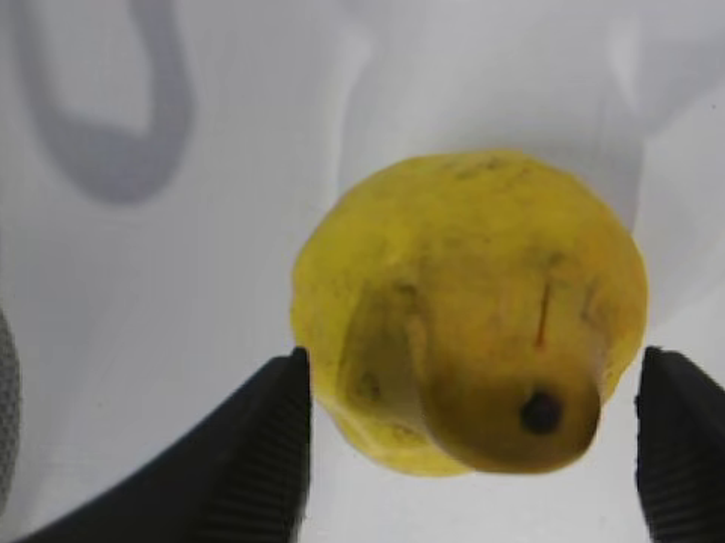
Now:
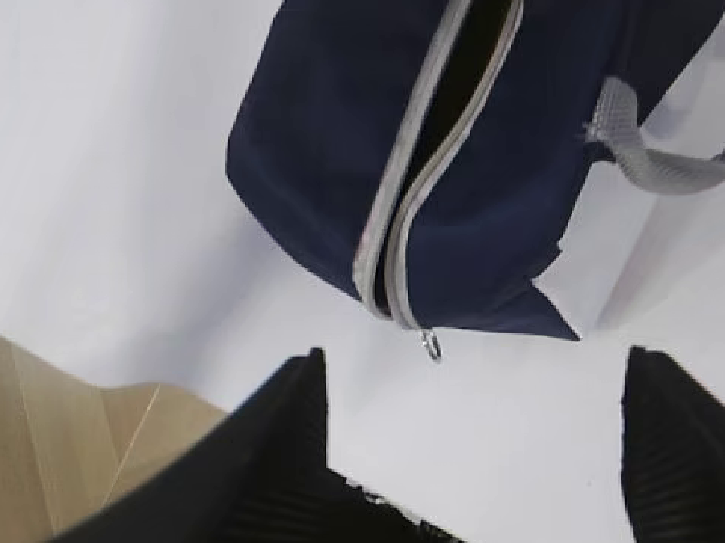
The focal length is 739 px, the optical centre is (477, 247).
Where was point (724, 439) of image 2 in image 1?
on the gripper
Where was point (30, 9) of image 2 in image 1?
out of view
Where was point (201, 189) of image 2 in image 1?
out of view
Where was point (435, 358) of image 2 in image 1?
out of view
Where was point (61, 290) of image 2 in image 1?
out of view
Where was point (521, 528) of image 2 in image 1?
out of view
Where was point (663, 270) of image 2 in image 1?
out of view
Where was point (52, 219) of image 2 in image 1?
out of view
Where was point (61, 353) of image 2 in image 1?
out of view
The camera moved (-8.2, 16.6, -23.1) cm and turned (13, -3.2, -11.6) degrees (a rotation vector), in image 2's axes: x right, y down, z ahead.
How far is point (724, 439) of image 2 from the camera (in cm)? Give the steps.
Match in image 1: it moves with the camera, so can't triangulate
Depth by eye ≈ 9.0 cm
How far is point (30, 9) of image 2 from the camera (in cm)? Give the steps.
Match in image 1: out of view, so can't triangulate
Depth by eye ≈ 49.7 cm
